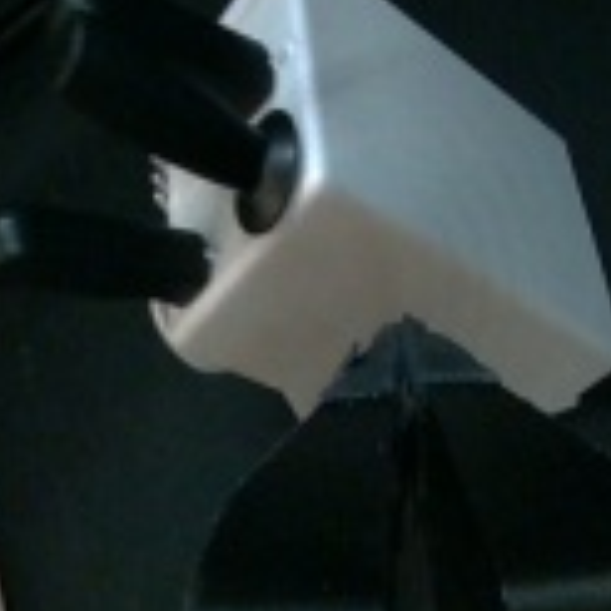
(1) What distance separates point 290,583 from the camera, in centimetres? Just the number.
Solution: 7.7
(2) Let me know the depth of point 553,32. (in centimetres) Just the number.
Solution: 31.3
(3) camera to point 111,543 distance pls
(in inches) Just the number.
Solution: 11.9
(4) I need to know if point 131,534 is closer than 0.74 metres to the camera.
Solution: Yes
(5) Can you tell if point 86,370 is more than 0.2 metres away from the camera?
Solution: Yes
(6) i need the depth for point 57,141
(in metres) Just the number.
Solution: 0.414
